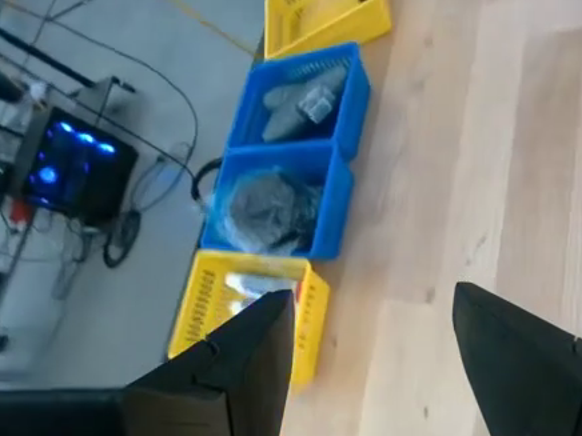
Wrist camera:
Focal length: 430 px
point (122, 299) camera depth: 2.18 m
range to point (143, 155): 2.53 m
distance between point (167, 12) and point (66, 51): 1.46 m
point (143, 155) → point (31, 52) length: 1.00 m
